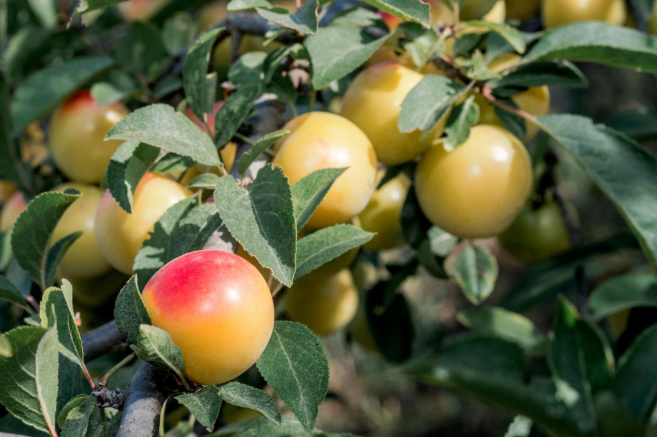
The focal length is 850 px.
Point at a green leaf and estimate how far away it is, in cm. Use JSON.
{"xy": [579, 359], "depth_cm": 30.1}
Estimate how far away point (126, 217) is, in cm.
27.2
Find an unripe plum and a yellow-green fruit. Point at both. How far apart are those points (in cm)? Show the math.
Unripe plum: pixel (213, 313), depth ≈ 22.5 cm
Yellow-green fruit: pixel (475, 182), depth ≈ 29.5 cm
Offset across the image ≈ 9.0 cm
Depth offset = 29.5 − 22.5 = 7.0 cm
Straight-line distance = √(offset across the image² + depth offset²) = √(9.0² + 7.0²) = 11.4 cm
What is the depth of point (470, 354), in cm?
31.4
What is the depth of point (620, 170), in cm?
29.0
